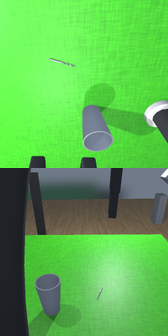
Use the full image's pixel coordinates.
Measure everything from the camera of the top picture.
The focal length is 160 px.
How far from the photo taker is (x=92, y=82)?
0.423 meters

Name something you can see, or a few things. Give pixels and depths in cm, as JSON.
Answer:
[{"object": "cup", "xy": [94, 125], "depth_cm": 37.0}]

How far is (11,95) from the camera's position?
40.9 centimetres

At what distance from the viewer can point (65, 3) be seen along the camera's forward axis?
33.0 centimetres

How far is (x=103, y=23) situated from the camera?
0.358 meters

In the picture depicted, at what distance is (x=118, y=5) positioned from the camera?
0.346 m

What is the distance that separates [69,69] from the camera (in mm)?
396

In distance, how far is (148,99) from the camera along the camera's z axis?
472 mm

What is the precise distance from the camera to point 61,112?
1.503 ft
